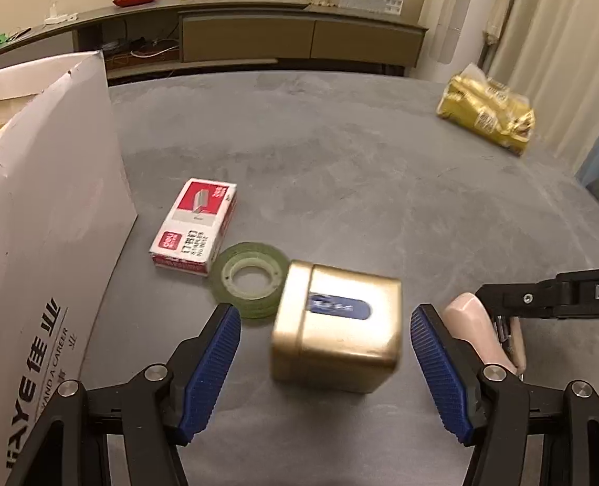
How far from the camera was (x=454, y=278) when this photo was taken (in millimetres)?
204

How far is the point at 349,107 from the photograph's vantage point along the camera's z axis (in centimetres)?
35.9

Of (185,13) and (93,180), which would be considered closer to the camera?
(93,180)

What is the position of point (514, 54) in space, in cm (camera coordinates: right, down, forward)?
(113.6, -100.3, 122.4)

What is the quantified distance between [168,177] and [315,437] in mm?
213

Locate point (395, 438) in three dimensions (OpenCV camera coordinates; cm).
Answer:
(4.5, 9.8, 13.5)

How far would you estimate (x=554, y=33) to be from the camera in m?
0.95

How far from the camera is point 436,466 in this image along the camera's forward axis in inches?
4.86

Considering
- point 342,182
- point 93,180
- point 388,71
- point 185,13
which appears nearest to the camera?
point 93,180

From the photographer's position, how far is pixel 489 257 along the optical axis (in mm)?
221

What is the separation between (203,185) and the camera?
0.22 meters

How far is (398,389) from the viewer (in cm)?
15.2

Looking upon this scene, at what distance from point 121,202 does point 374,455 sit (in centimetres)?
20.2

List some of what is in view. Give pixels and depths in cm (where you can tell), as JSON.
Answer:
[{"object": "grey table", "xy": [377, 183], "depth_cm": 26.5}, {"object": "gold tin", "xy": [338, 333], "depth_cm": 12.2}, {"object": "cardboard box", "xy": [21, 247]}]

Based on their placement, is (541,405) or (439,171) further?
(439,171)

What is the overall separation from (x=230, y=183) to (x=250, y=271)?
0.225ft

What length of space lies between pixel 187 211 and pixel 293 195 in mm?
82

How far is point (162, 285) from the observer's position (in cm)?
18.0
